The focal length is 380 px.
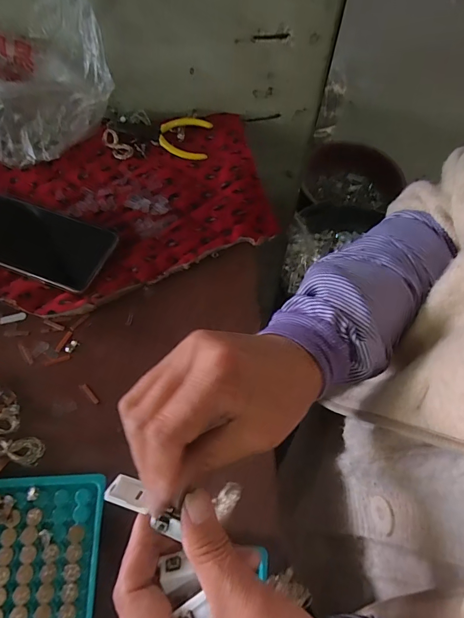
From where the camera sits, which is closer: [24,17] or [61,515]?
[61,515]

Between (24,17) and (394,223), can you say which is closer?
(394,223)

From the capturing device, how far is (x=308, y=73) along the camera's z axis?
477mm

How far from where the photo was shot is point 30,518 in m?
0.279

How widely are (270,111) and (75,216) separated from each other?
11.57 inches

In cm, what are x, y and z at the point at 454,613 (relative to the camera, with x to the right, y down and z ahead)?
(11.9, 16.3, 20.4)

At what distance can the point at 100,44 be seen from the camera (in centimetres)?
39.6

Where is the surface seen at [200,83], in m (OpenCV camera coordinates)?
(-0.039, -0.284, 0.482)

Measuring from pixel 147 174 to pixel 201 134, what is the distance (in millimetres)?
96

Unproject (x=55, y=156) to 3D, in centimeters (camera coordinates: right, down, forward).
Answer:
(-20.4, -17.6, 44.3)

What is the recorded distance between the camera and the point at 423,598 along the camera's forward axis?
0.225m

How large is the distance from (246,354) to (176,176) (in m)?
0.318

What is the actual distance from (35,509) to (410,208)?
39.4cm

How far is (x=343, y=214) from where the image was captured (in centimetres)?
115.8

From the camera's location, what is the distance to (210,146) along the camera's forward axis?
479 millimetres

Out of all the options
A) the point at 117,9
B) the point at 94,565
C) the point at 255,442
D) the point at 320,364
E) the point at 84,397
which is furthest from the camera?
the point at 117,9

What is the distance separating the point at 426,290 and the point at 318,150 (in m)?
1.190

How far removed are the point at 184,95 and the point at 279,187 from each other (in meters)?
0.219

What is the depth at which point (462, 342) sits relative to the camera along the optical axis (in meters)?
0.230

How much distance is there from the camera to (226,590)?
0.188 m

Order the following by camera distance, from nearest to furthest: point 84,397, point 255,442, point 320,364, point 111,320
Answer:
point 255,442 → point 320,364 → point 84,397 → point 111,320

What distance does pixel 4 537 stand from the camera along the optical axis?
10.82 inches
